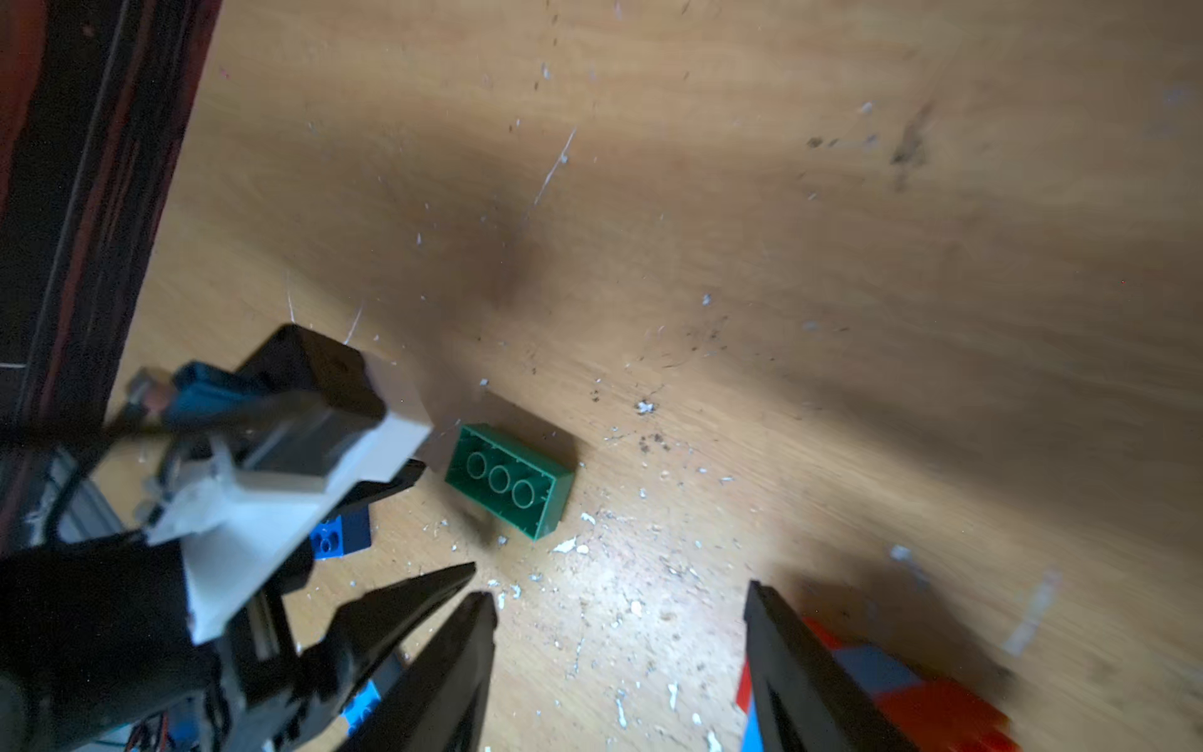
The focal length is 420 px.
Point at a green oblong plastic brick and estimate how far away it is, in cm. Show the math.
Position in the image: (536, 474)
Edge pixels: (490, 511), (526, 446)
Size in the image = √((526 − 490)² + (511 − 446)²) = 74 px
Physical size ≈ 3.7 cm
Distance = focal length × physical size / size in the image = 420 × 3.7 / 74 = 21.0 cm
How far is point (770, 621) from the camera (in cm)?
8.6
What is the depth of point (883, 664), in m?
0.154
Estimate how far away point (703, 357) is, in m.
0.197
